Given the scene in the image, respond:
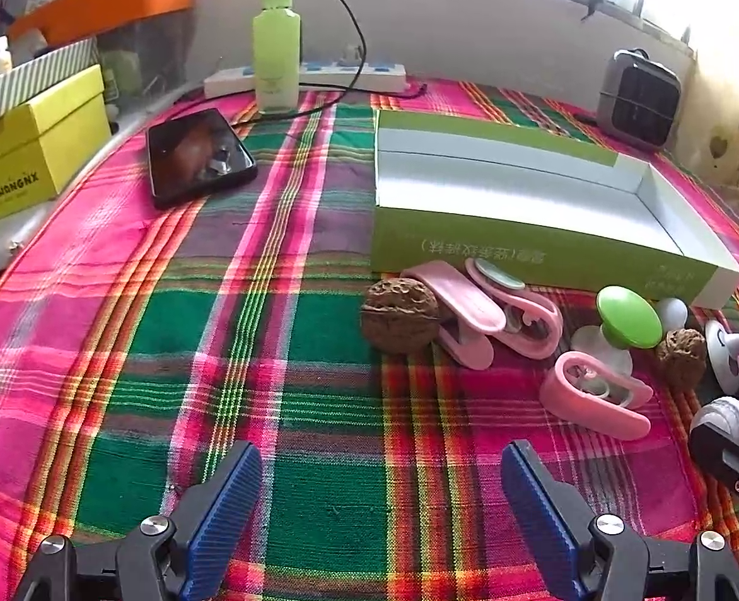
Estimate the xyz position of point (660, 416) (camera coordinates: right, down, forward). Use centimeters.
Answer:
(12.9, 4.7, 13.1)

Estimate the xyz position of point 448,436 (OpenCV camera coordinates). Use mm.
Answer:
(27, 46, 126)

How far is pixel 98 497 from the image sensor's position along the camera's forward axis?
100 millimetres

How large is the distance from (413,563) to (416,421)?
0.163 feet

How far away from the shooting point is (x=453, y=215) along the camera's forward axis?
156mm

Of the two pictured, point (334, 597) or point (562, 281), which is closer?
point (334, 597)

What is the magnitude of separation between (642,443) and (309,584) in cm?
13.6

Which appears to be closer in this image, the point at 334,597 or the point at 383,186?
the point at 334,597

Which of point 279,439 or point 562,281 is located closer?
point 279,439

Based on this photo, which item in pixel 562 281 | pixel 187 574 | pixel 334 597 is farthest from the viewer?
pixel 562 281

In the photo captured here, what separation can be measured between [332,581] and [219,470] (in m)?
0.046

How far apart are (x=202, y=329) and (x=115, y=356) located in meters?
0.043

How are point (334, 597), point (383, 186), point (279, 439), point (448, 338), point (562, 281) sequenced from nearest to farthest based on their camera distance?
point (334, 597) → point (279, 439) → point (448, 338) → point (562, 281) → point (383, 186)

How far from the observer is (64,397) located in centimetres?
12.6

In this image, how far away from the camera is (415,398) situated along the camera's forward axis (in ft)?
0.448

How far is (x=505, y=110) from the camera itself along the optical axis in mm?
420

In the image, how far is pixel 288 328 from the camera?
15.8 cm

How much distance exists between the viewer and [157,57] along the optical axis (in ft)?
1.423

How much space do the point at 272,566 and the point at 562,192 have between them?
11.42 inches

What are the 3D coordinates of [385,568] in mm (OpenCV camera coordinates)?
(4, 78, 94)

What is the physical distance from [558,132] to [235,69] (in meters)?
0.423

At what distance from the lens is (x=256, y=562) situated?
9.3 centimetres

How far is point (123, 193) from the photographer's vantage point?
24.5 cm
